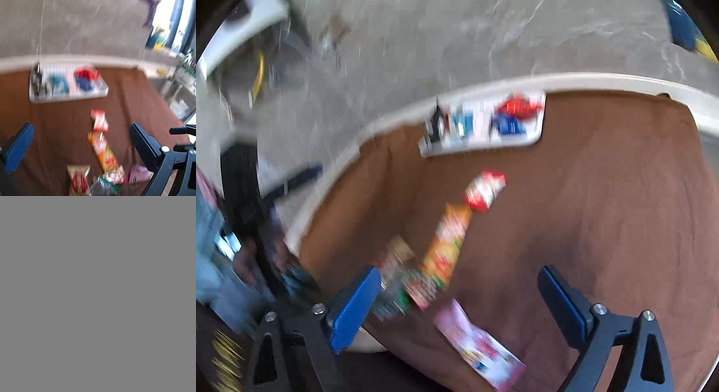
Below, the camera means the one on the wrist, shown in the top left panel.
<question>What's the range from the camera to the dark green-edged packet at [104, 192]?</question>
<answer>8.2 inches.</answer>
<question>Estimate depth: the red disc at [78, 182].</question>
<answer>8.3 inches.</answer>
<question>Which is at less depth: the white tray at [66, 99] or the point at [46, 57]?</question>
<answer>The white tray at [66, 99].</answer>
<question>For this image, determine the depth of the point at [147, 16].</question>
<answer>19.6 inches.</answer>
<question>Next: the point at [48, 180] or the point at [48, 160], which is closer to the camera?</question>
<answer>The point at [48, 180].</answer>
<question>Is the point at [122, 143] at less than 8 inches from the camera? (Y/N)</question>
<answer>N.</answer>
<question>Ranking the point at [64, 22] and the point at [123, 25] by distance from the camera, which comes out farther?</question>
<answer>The point at [123, 25].</answer>
